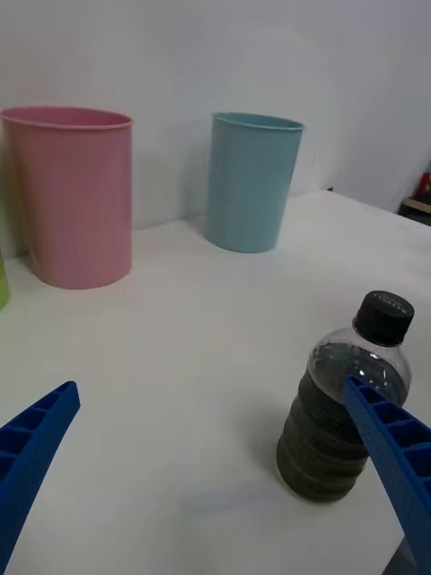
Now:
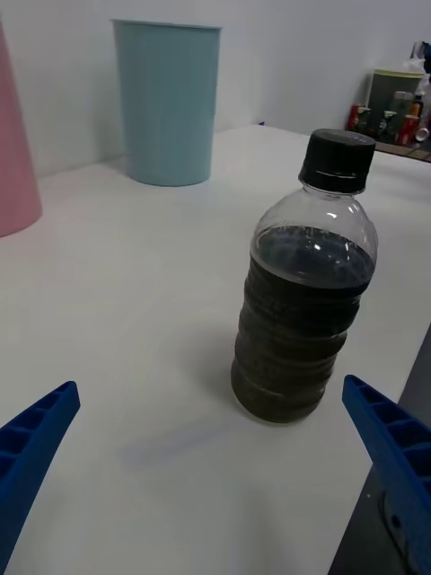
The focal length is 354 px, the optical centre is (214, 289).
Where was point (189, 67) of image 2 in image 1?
[273, 159]
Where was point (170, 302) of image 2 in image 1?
[231, 370]
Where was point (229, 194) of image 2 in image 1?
[292, 266]
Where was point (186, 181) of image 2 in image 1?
[255, 249]
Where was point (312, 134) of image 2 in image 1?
[366, 298]
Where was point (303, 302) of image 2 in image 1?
[343, 416]
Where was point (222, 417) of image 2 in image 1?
[264, 486]
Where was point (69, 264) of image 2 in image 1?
[151, 320]
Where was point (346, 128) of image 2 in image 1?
[416, 195]
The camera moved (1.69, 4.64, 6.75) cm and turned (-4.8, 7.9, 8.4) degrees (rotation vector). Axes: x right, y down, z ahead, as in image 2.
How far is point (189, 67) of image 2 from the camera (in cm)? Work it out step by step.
In image 1: (273, 159)
Lens distortion: small
Without the rotation = (273, 159) rotated by (4.8, -7.9, -8.4) degrees = (203, 122)
Shift in y = 122 - 67 = 55 px
Pixels from centre = 122 - 289 = -167 px
Depth = (focal length * move down - pixels from centre * move ahead) / shift = (354 * 4.64 - (-167) * 6.75) / 55 = (1642.56 - (-1127.25)) / 55 = 2769.81 / 55 = 50.4 cm
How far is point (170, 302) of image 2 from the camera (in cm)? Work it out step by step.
In image 1: (231, 370)
Lens distortion: small
Without the rotation = (231, 370) rotated by (4.8, -7.9, -8.4) degrees = (192, 340)
Shift in y = 340 - 302 = 38 px
Pixels from centre = 340 - 289 = 51 px
Depth = (focal length * move down - pixels from centre * move ahead) / shift = (354 * 4.64 - 51 * 6.75) / 38 = (1642.56 - 344.25) / 38 = 1298.31 / 38 = 34.2 cm
